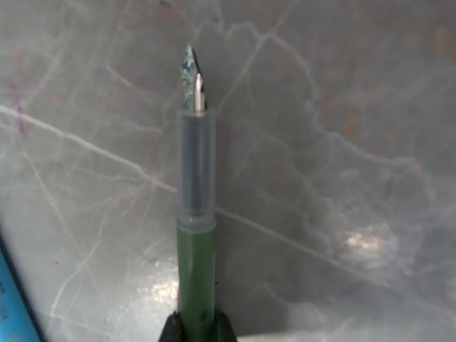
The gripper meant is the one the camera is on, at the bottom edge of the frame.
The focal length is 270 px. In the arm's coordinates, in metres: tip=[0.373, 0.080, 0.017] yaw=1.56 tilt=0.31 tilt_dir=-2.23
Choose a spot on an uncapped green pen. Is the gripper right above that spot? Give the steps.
Uncapped green pen: at (196, 258)
Spot straight below the gripper: (192, 327)
Offset right in the picture ≈ 0.003 m
Offset up in the picture ≈ 0.030 m
Picture right, in the arm's axes = (cos(yaw), sin(yaw)) = (cos(1.56), sin(1.56)) = (0.011, 1.000)
Picture up, in the arm's axes = (-sin(yaw), cos(yaw)) = (-1.000, 0.011)
Move = offset right * picture right + offset up * picture up = 0.003 * (0.011, 1.000) + 0.030 * (-1.000, 0.011) = (-0.030, 0.003) m
Target = tip + move = (0.373, 0.080) + (-0.030, 0.003) = (0.343, 0.083) m
Distance to move = sqrt((-0.030)^2 + 0.003^2) = 0.030 m
Lined up (within 0.02 m)? 0.030 >= 0.02, so no
